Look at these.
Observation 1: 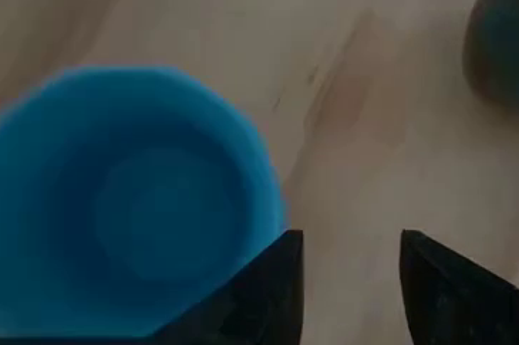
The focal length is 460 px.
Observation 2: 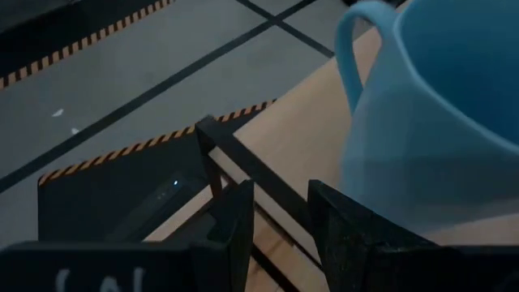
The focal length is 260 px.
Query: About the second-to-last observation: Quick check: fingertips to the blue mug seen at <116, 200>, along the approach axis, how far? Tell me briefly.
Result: Roughly 0.097 m.
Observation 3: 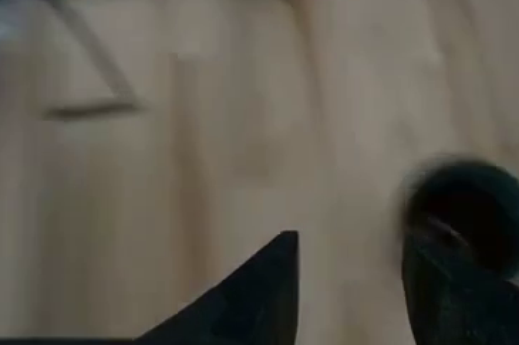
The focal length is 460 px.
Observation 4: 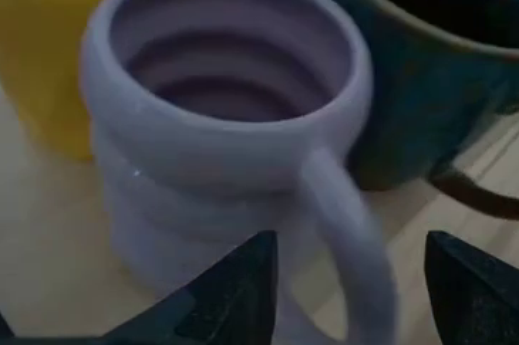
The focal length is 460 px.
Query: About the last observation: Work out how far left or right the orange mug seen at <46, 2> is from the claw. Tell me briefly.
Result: 0.093 m left or so.
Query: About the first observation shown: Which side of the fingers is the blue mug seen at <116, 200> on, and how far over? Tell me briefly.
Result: Looks like 0.103 m left.
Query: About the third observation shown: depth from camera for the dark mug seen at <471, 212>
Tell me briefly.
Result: Approximately 0.370 m.
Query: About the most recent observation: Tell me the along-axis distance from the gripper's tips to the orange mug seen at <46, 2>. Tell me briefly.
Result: About 0.052 m along the axis.
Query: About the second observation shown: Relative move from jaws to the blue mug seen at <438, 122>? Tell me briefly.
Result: You'd move 0.042 m right, 0.037 m up and 0.022 m back.
